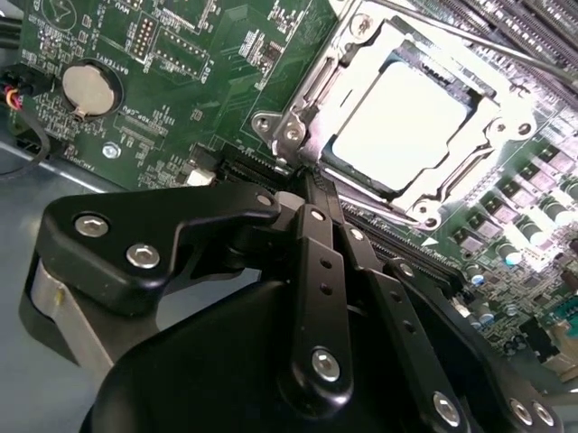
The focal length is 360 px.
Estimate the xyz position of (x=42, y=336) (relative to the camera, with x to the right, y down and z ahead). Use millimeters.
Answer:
(-57, 29, 83)

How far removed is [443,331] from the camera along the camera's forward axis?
102 mm

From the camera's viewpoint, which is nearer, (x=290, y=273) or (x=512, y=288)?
(x=290, y=273)

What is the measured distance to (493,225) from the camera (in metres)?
0.17

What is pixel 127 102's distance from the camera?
14.9cm

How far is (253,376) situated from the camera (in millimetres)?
65

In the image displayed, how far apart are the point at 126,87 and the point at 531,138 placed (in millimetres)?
172

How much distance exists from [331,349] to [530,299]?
0.19m

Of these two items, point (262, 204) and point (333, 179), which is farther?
point (333, 179)

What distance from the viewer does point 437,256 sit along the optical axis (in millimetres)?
189

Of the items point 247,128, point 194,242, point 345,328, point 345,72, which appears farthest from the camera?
point 247,128

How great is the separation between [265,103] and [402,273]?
0.282 feet

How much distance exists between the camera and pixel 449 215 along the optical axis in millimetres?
174

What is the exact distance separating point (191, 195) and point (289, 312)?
0.145 ft

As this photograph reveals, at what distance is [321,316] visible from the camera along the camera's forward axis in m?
0.08

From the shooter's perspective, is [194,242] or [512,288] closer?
[194,242]

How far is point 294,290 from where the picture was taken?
8.3 centimetres

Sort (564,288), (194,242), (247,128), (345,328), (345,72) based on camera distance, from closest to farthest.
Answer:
1. (345,328)
2. (194,242)
3. (345,72)
4. (247,128)
5. (564,288)

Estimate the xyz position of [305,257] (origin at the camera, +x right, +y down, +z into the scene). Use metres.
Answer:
(0.005, 0.011, 0.093)

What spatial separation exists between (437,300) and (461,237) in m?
0.08

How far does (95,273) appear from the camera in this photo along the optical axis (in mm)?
68

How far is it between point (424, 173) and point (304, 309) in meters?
0.10

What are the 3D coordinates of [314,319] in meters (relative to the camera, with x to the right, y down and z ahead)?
(0.006, 0.022, 0.073)
